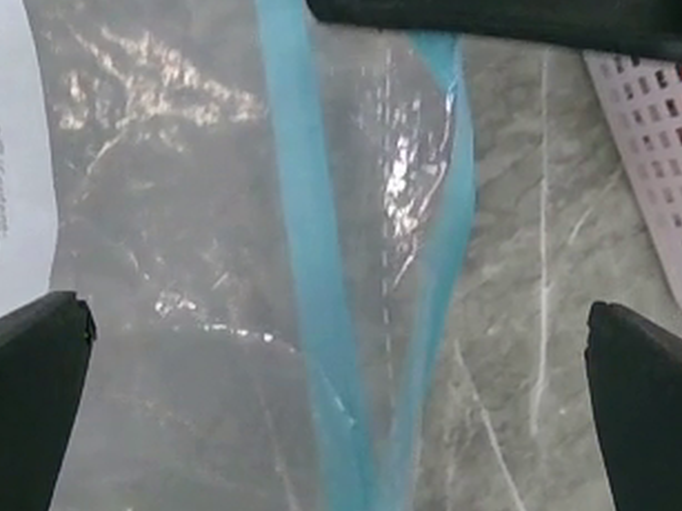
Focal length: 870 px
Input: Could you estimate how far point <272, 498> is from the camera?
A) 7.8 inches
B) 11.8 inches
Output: B
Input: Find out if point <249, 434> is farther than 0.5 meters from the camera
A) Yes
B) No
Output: B
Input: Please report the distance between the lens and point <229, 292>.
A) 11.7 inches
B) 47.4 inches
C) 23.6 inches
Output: A
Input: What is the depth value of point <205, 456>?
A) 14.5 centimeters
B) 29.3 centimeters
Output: B
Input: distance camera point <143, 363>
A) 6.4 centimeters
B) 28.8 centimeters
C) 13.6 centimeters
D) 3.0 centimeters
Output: B
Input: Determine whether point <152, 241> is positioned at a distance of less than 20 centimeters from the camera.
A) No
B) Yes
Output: A
